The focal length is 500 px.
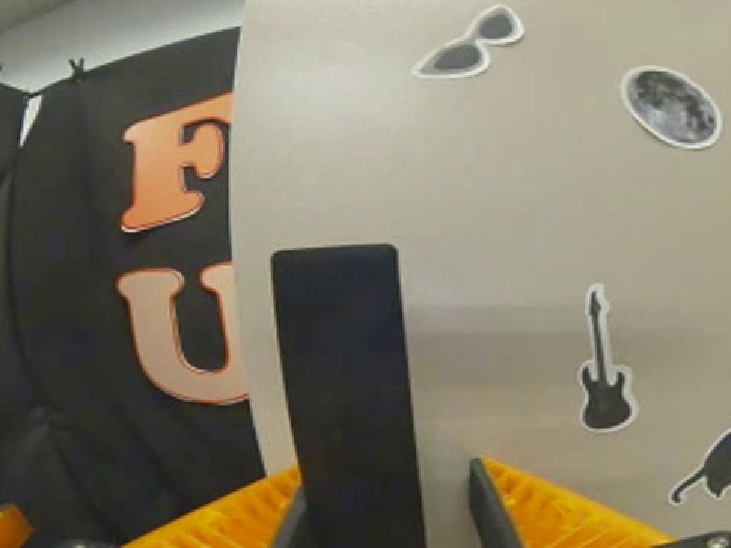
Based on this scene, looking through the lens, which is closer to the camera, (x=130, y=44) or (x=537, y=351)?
(x=537, y=351)

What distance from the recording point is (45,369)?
808 millimetres

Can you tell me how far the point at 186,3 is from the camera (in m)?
1.143

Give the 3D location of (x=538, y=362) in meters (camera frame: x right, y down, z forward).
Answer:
(0.054, 0.031, 0.141)

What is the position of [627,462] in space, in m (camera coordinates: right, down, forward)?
(0.090, 0.074, 0.136)

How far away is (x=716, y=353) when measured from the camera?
0.447 ft

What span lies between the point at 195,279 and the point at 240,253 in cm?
77.6

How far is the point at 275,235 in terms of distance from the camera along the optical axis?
0.150m

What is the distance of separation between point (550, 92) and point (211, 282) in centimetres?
80.9

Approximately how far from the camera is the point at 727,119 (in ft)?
0.461

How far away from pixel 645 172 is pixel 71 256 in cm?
100.7

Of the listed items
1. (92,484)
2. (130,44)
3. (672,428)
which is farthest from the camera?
(130,44)

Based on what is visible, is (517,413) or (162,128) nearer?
(517,413)

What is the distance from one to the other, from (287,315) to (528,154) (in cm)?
9.8

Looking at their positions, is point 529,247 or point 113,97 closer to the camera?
point 529,247

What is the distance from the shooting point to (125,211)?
88.5 centimetres

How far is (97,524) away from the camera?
67.4 cm

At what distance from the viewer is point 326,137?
0.502 ft

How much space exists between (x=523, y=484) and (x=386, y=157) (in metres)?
0.119

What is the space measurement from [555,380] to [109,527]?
2.995 ft

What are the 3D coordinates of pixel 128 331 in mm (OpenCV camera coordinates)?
(-471, 128, 865)

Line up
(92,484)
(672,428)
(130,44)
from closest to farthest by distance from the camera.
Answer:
(672,428) < (92,484) < (130,44)

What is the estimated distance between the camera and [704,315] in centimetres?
13.8
